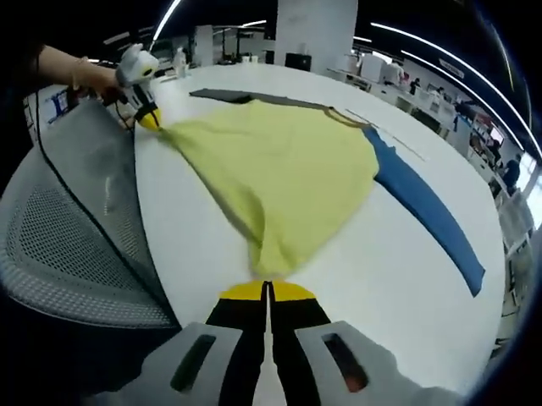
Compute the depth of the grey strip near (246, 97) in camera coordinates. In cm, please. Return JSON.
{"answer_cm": 46.4}

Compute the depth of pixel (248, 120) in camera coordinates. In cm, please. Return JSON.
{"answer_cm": 34.2}

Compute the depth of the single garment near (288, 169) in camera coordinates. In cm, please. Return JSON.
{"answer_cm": 24.2}

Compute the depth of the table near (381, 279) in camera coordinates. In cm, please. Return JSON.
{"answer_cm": 14.5}

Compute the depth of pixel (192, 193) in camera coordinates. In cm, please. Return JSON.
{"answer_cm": 21.1}

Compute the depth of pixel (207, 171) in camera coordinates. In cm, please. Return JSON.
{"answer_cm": 23.4}

